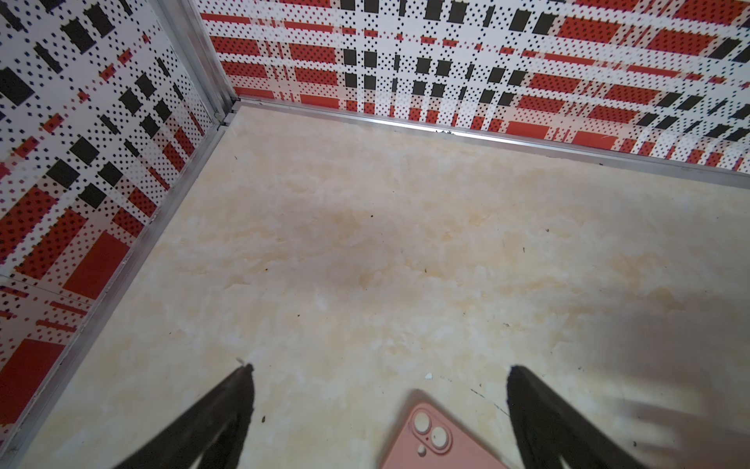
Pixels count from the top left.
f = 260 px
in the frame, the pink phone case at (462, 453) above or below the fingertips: below
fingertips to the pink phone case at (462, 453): 19.9cm
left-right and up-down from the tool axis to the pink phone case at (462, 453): right by 7.2cm and down by 17.5cm
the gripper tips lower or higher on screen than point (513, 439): higher
